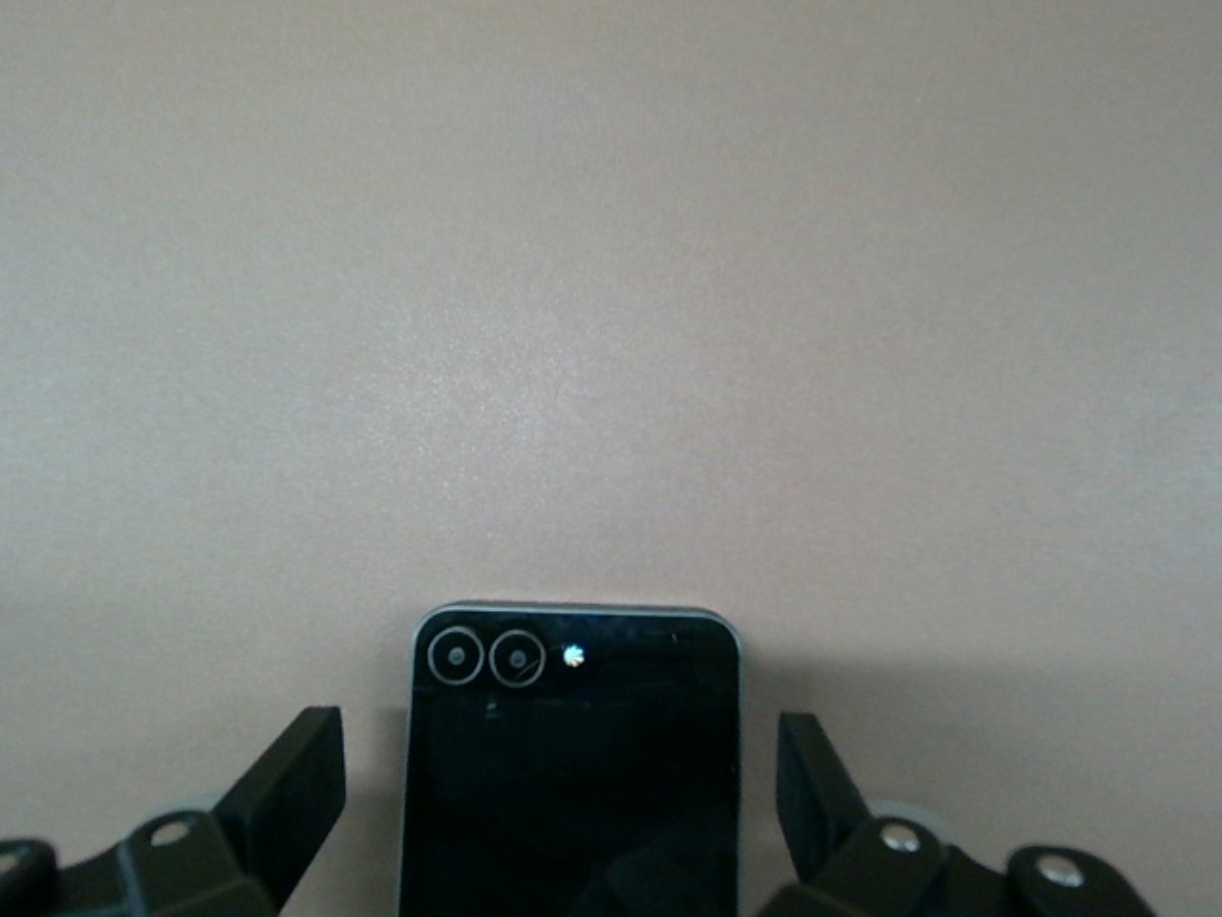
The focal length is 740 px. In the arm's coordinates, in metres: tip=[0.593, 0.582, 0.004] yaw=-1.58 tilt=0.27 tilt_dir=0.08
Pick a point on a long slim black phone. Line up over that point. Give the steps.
Long slim black phone: at (575, 726)
Going straight down, the gripper lands at: (567, 730)
Offset right in the image: about 0.002 m
Offset up in the image: about 0.001 m
Image right, in the arm's axes = (cos(yaw), sin(yaw)) = (cos(-1.58), sin(-1.58)) = (-0.009, -1.000)
Image up, in the arm's axes = (-sin(yaw), cos(yaw)) = (1.000, -0.009)
Move = offset right * image right + offset up * image up = 0.002 * (-0.009, -1.000) + 0.001 * (1.000, -0.009) = (0.001, -0.002) m
Goal = tip + move = (0.593, 0.582) + (0.001, -0.002) = (0.594, 0.580) m
Distance to move = sqrt(0.001^2 + (-0.002)^2) = 0.002 m
Lined up before the move (within 0.02 m)? 0.002 < 0.02, so yes
